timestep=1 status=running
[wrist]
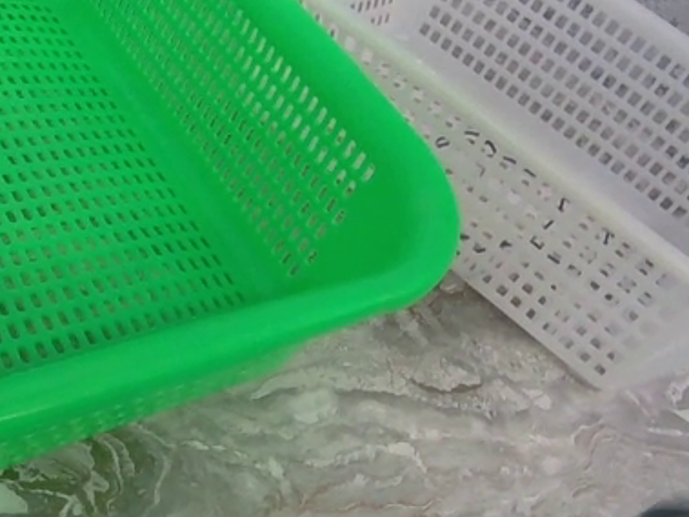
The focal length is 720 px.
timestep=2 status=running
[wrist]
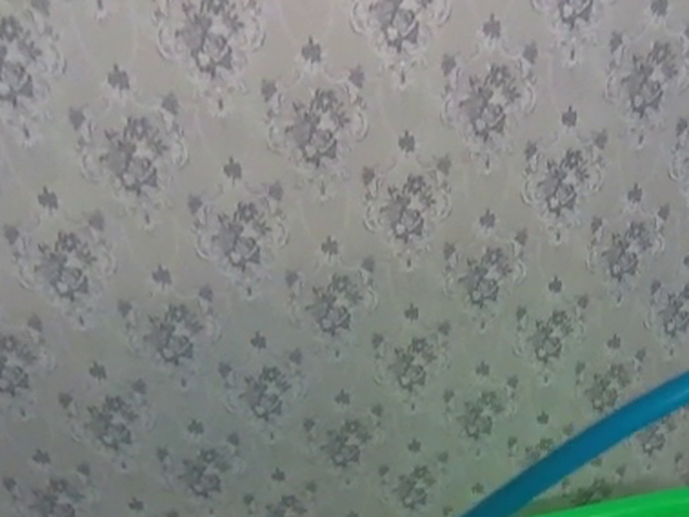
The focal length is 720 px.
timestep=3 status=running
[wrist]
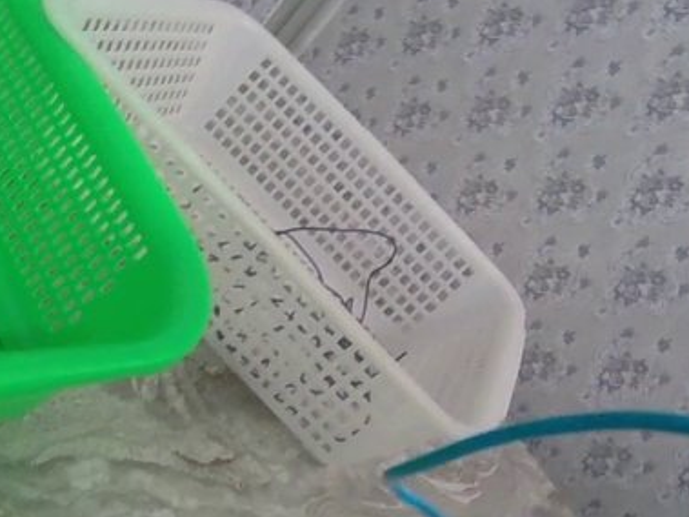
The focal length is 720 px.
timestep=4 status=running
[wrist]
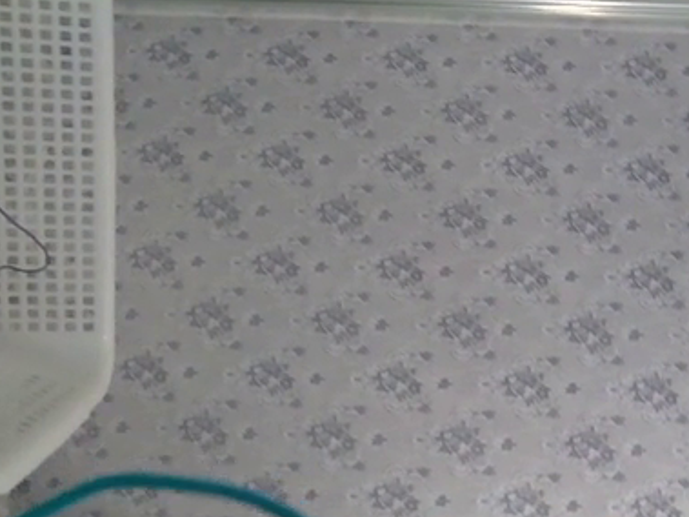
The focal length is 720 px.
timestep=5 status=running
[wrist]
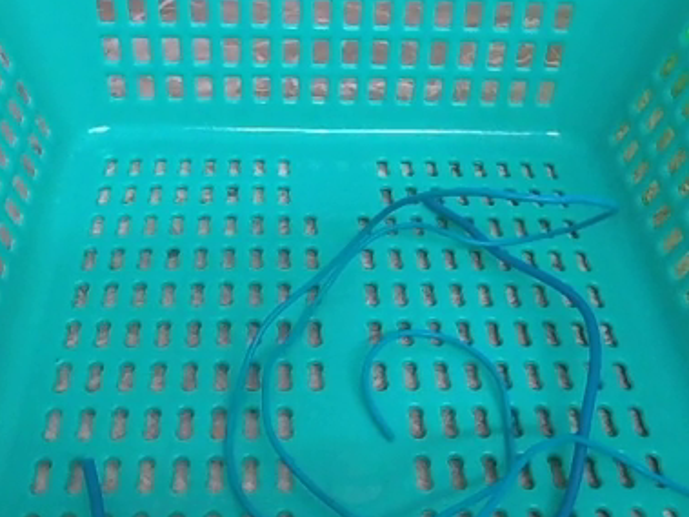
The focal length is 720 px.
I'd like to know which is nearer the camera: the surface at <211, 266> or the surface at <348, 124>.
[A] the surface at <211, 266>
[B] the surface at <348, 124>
A
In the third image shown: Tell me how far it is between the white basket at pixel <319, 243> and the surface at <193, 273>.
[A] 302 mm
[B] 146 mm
A
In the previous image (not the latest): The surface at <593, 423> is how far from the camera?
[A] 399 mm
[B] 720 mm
B
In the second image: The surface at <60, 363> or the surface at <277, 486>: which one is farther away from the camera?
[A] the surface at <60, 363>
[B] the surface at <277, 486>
B
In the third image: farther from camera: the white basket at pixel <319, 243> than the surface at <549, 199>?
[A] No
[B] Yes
A
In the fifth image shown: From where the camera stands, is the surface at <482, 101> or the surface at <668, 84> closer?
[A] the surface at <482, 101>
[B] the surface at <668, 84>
B
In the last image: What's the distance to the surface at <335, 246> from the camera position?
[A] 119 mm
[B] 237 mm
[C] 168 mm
B
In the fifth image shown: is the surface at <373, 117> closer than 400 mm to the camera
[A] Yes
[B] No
A
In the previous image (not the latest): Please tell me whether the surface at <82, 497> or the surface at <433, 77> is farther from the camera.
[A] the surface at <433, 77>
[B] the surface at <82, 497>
A
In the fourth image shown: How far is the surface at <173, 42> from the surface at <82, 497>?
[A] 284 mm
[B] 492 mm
B
